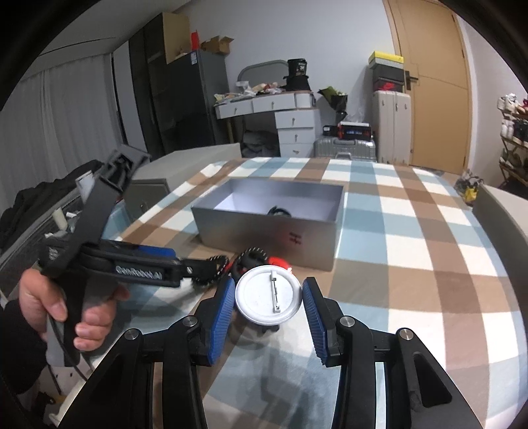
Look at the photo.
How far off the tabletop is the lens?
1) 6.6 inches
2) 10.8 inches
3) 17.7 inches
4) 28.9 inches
1

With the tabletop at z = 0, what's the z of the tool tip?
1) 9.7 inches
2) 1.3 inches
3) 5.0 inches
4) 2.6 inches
4

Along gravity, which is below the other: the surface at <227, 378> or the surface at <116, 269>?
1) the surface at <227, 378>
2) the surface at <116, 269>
1

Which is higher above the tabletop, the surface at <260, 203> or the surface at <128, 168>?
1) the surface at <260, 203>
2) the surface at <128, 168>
2

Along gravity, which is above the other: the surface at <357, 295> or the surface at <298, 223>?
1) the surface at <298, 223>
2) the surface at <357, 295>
1

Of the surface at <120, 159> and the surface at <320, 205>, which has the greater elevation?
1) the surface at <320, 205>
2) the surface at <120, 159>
2

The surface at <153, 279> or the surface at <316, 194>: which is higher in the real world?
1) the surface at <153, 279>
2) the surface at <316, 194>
1

